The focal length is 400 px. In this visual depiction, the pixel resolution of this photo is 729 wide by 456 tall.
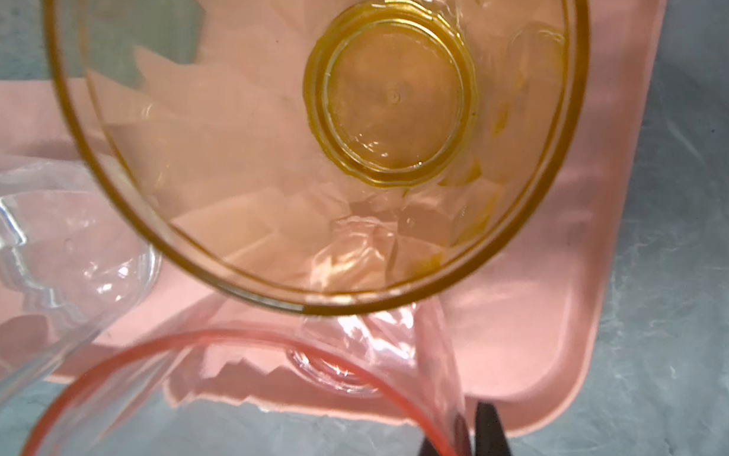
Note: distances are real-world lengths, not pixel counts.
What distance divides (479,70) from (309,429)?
0.503ft

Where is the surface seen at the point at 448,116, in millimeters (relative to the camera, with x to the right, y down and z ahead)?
(32, -39, 144)

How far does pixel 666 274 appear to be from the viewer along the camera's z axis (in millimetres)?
145

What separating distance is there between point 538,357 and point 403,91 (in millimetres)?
116

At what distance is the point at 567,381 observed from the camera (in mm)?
155

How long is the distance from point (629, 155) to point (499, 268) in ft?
0.217

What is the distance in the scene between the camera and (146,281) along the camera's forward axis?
18.3cm

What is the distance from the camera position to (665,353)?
0.498 ft

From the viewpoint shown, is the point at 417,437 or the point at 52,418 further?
the point at 52,418

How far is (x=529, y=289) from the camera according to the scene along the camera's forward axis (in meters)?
0.155

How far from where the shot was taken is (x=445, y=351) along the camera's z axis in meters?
0.164

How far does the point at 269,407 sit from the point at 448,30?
0.157 metres

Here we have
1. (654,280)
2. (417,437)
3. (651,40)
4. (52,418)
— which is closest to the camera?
(651,40)

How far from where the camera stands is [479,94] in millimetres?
138

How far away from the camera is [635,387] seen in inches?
6.18

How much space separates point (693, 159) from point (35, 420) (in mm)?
285

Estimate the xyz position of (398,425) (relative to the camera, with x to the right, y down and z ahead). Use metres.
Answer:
(0.017, 0.078, 0.176)

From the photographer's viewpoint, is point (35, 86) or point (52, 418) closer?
point (35, 86)

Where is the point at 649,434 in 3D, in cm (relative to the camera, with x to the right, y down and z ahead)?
(12.6, 8.7, 16.0)

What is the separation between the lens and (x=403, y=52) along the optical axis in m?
0.144

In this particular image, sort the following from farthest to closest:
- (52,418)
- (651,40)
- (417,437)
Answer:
(52,418) → (417,437) → (651,40)

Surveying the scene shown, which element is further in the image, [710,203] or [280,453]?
[280,453]

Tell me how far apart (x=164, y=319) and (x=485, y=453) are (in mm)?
147
